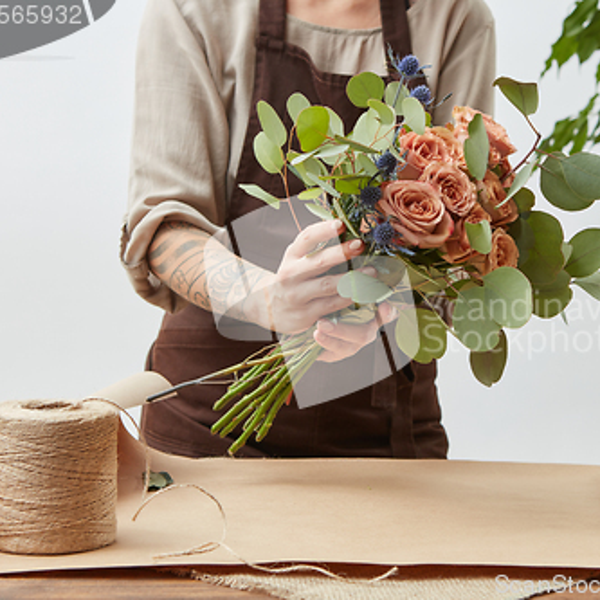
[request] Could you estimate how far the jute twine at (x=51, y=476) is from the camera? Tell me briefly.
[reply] That's 87.5 centimeters.
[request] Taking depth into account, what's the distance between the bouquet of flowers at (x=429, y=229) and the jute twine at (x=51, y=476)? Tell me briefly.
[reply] I'd say 42.0 centimeters.
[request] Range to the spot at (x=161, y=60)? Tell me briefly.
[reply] 125.5 centimeters from the camera.
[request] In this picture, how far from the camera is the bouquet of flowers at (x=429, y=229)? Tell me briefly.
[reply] The bouquet of flowers at (x=429, y=229) sits about 97.2 centimeters away.
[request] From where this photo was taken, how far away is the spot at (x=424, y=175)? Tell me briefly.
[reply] Depth: 98.4 centimeters.
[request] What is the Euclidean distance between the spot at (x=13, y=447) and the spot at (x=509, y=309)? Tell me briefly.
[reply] ~47.4 centimeters
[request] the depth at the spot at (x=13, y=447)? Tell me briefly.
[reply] It's 87.3 centimeters away.
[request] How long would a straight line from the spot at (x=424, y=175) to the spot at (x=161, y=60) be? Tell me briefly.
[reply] They're about 46.9 centimeters apart.
